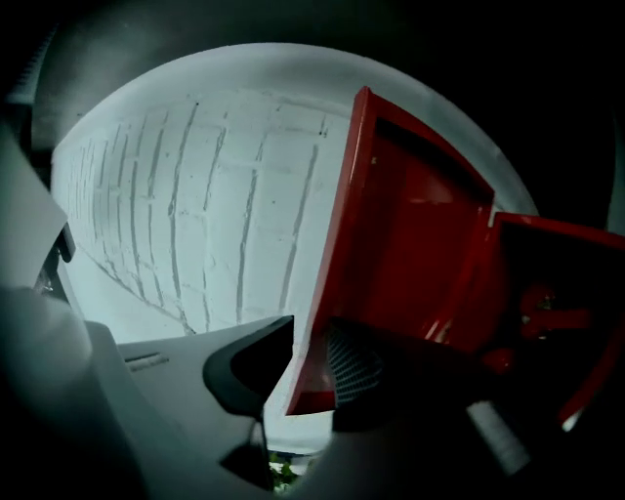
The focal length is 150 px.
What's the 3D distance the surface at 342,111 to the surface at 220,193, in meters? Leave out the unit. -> 0.173
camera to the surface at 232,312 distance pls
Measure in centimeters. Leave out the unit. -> 20.8
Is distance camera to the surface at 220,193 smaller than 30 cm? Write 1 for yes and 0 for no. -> 1
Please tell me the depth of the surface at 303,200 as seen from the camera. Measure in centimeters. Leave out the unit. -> 16.2
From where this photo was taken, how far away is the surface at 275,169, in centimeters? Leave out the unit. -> 15.1
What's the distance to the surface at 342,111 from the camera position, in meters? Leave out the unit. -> 0.131
